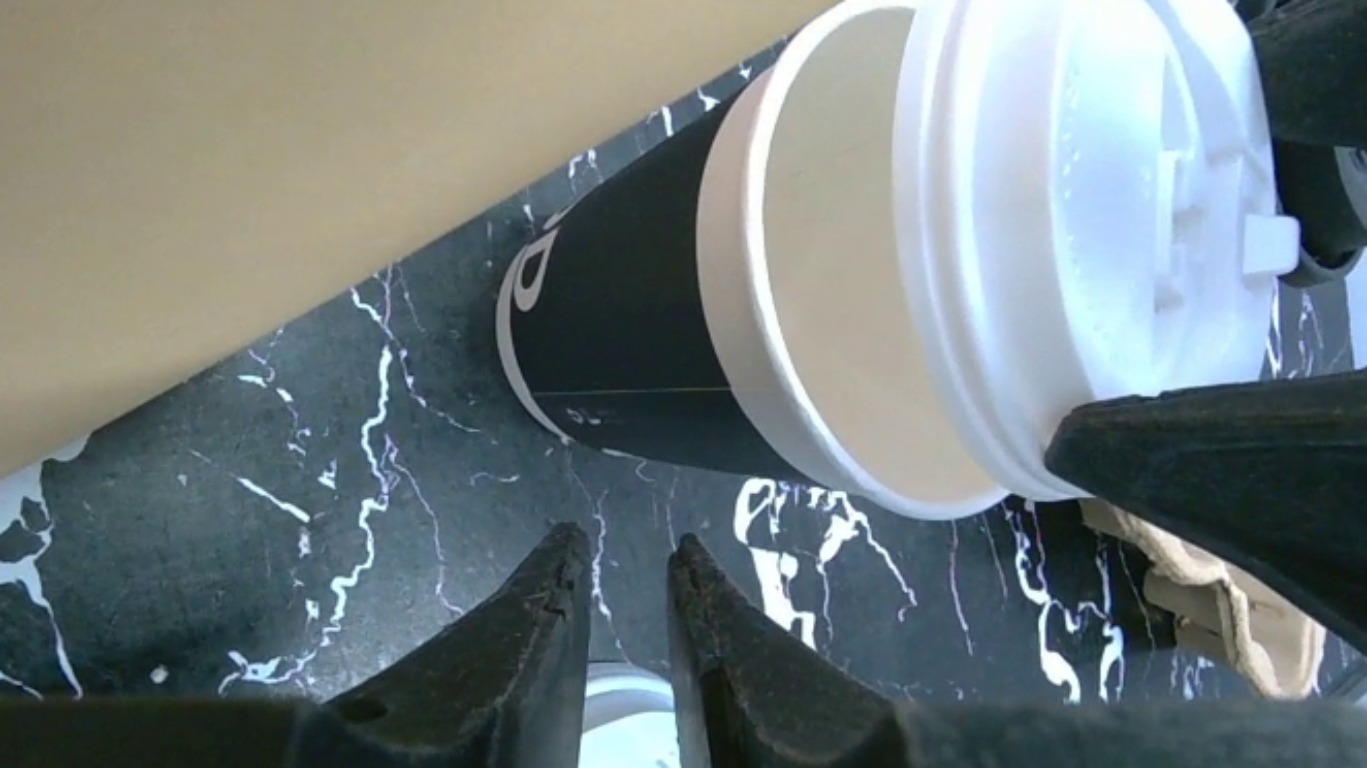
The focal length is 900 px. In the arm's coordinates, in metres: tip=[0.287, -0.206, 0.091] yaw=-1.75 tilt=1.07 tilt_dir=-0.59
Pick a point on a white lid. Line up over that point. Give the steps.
White lid: pixel (1095, 238)
Going straight down, the gripper lands at: (434, 531)
Gap right in the image ≈ 0.035 m
Gap up in the image ≈ 0.044 m
Image right, in the arm's axes = (cos(yaw), sin(yaw)) = (cos(-1.75), sin(-1.75)) = (-0.178, -0.984)
Image up, in the arm's axes = (-sin(yaw), cos(yaw)) = (0.984, -0.178)
Move = gap right · image right + gap up · image up = 0.035 · (-0.178, -0.984) + 0.044 · (0.984, -0.178) = (0.037, -0.042) m
New position = tip + move = (0.287, -0.206) + (0.037, -0.042) = (0.324, -0.248) m
Length of the move = √(0.037² + (-0.042)²) = 0.056 m
Lined up to begin with (within 0.02 m)? 0.056 ≥ 0.02, so no
